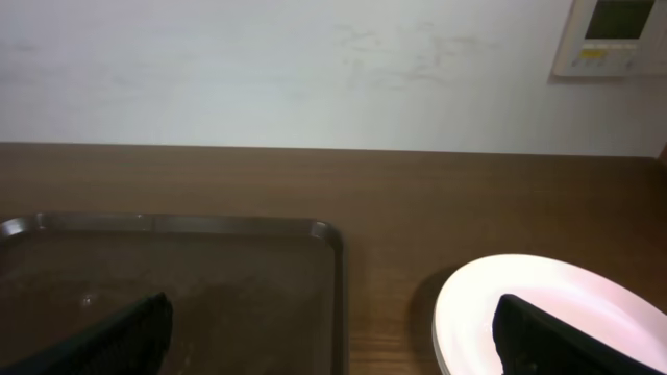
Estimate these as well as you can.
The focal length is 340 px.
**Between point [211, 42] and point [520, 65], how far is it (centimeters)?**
around 51.3 cm

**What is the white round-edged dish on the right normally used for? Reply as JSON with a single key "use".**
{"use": "holding or serving food"}

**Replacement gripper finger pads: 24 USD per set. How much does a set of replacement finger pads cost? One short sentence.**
A set of replacement finger pads costs 24 USD.

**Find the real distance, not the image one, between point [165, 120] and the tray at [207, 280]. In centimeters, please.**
around 40.0 cm

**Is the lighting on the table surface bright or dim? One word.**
Dim

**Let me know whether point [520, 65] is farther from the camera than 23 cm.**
yes

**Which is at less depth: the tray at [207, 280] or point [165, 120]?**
the tray at [207, 280]

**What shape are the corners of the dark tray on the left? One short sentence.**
The tray's corners are rounded.

